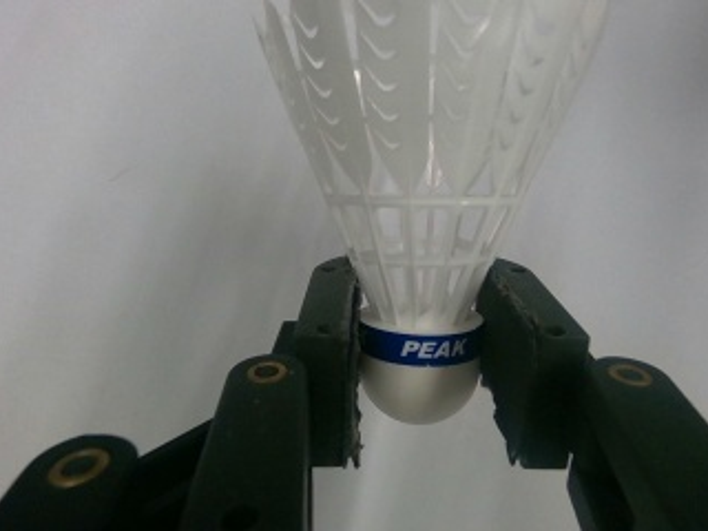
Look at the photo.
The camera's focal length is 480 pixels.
How far into the scene is the spot at column 507, row 45, counting from the camera, in cm? Roughly is fine.
6
How far into the scene is the white plastic shuttlecock at column 428, row 167, counting from the camera, in cm? Roughly is fine.
7
How far into the scene is the spot at column 693, row 344, counting from the camera, in cm? Roughly is fine.
16
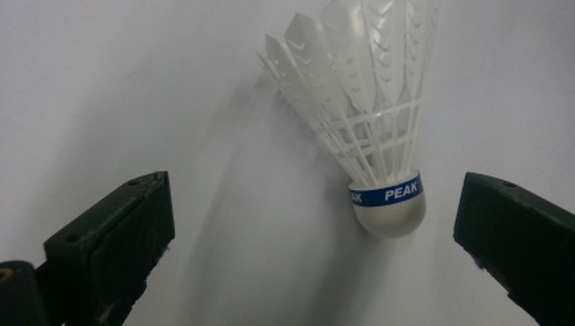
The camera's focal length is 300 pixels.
How far into the scene is the spot at column 153, row 33, counting from the camera, in cm? Roughly is fine.
14
How far into the scene is the shuttlecock at column 380, row 129, counting from the camera, in cm? Roughly is fine.
10
How far into the scene is the spot at column 280, row 49, counting from the camera, in cm? Roughly is fine.
9
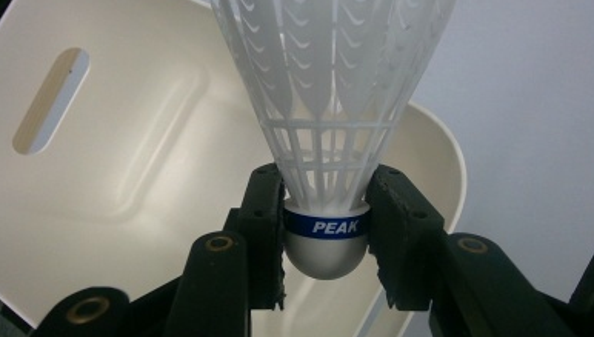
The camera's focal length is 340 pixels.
How far into the scene is the spot at column 280, row 123, counting from the camera, in cm? Roughly is fine.
7
How far into the scene is the spot at column 377, row 234, counting from the camera, in cm? Roughly is fine.
9
How far into the scene is the shuttlecock at column 327, row 100, counting from the camera, in cm? Roughly is fine.
7
